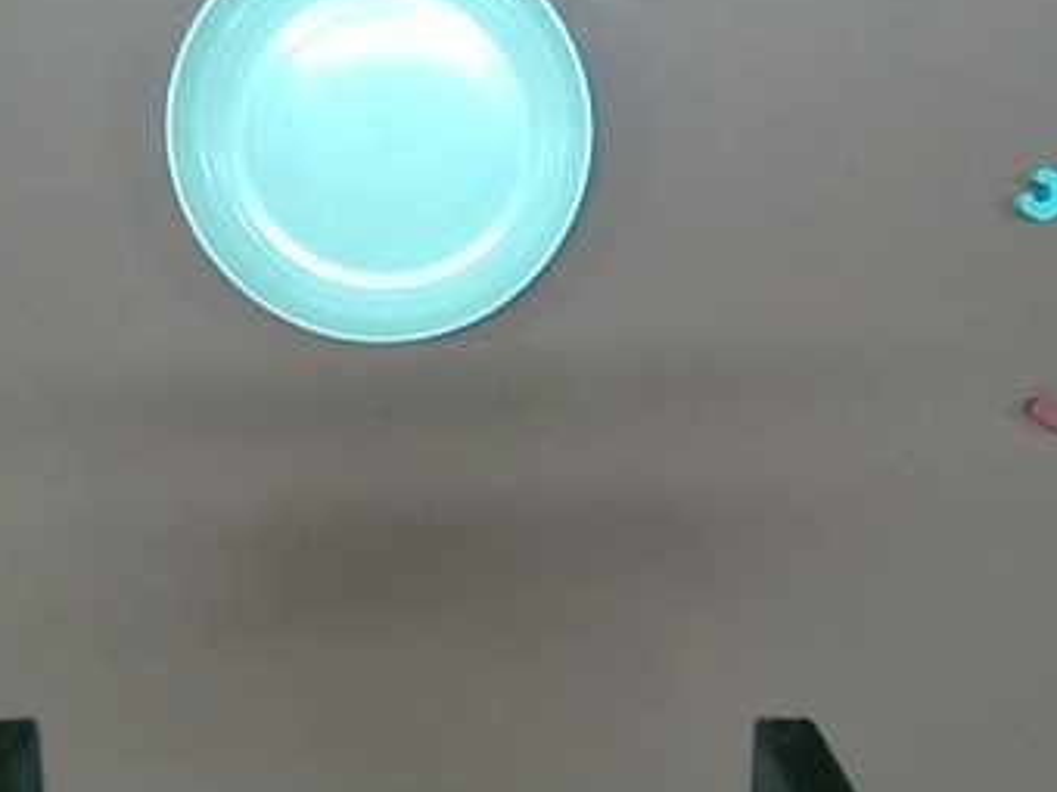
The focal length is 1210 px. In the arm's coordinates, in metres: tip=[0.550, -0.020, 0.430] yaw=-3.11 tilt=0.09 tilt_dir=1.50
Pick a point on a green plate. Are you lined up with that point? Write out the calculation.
Green plate: at (377, 128)
Spot straight below the gripper: (462, 267)
Error right in the image ≈ -0.040 m
Error up in the image ≈ 0.066 m
Image right, in the arm's axes = (cos(yaw), sin(yaw)) = (cos(-3.11), sin(-3.11)) = (-1.000, -0.032)
Image up, in the arm's axes = (-sin(yaw), cos(yaw)) = (0.032, -1.000)
Move = error right × image right + error up × image up = -0.040 × (-1.000, -0.032) + 0.066 × (0.032, -1.000) = (0.042, -0.065) m
New position = tip + move = (0.550, -0.020) + (0.042, -0.065) = (0.592, -0.085) m
Length of the move = √(0.042² + (-0.065)²) = 0.077 m
Lined up (within 0.02 m)? 0.077 ≥ 0.02, so no
